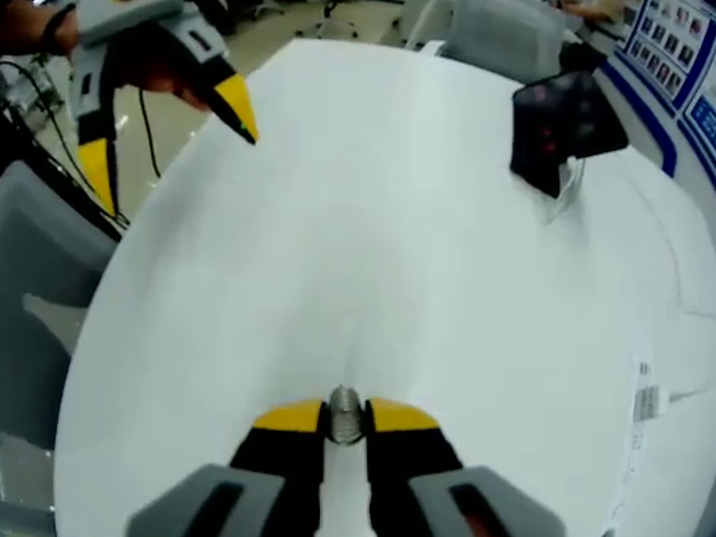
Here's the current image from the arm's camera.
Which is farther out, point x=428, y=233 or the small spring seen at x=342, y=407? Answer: point x=428, y=233
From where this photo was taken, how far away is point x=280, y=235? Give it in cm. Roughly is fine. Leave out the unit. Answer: 24
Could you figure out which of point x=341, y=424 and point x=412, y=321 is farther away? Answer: point x=412, y=321
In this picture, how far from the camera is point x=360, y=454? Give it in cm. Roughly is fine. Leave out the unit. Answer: 17
